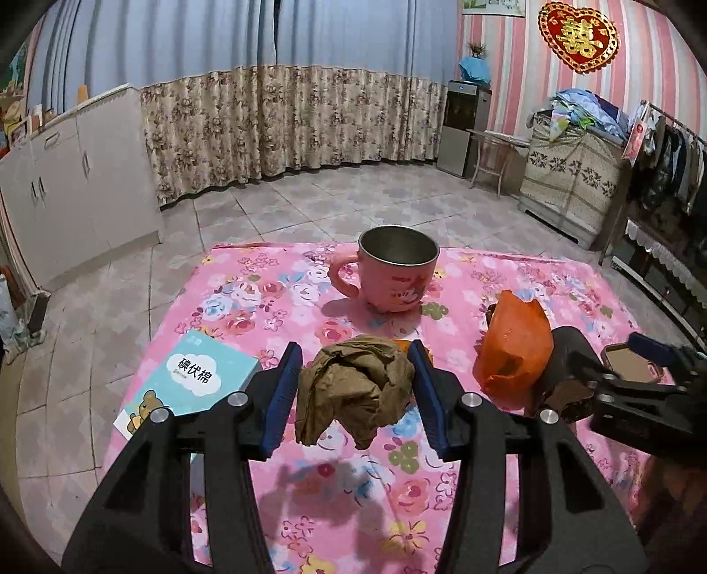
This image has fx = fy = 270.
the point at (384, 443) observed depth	17.4 centimeters
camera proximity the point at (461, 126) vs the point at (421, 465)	the point at (421, 465)
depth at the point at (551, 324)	27.4 centimeters
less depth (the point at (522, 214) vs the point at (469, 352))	the point at (469, 352)
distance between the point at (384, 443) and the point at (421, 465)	3.3 centimeters
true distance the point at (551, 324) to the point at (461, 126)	270.4 centimeters
